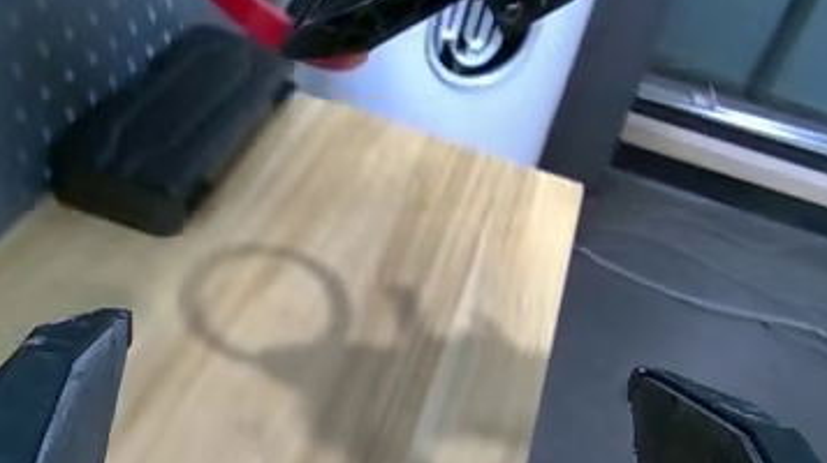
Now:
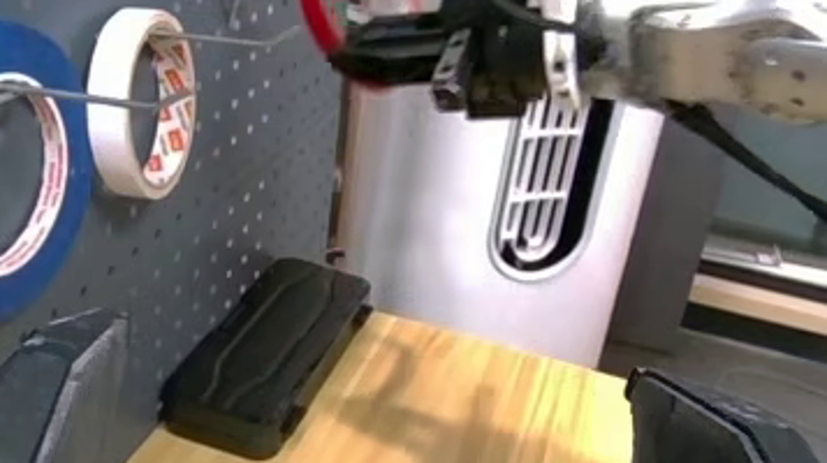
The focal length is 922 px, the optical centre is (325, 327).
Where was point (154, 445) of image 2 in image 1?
[39, 216]
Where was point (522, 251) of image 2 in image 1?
[461, 53]
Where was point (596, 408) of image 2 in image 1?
[535, 203]
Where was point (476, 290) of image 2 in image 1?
[410, 89]
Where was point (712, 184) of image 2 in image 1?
[657, 14]
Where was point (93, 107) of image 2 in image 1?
out of view
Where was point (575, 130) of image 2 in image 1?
out of view
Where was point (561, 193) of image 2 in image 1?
out of view
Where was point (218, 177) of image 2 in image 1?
out of view
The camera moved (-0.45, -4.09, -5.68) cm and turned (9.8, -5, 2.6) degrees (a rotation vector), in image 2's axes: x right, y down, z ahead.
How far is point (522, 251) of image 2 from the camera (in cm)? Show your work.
In image 1: (461, 53)
Lens distortion: small
Corrected for the turn = (461, 53) rotated by (-9.8, 5, -2.6) degrees = (529, 207)
Shift in y = 207 - 251 = -44 px
Pixels from centre = 207 - 327 = -120 px
Depth = (focal length * move down - pixels from centre * move ahead) / shift = (922 * (-4.09) - (-120) * (-5.68)) / (-44) = (-3770.98 - 681.6) / (-44) = -4452.58 / (-44) = 101.2 cm
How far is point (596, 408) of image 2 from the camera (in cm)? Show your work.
In image 1: (535, 203)
Lens distortion: small
Corrected for the turn = (535, 203) rotated by (-9.8, 5, -2.6) degrees = (617, 349)
Shift in y = 349 - 408 = -59 px
Pixels from centre = 349 - 327 = 22 px
Depth = (focal length * move down - pixels from centre * move ahead) / shift = (922 * (-4.09) - 22 * (-5.68)) / (-59) = (-3770.98 - (-124.96)) / (-59) = -3646.02 / (-59) = 61.8 cm
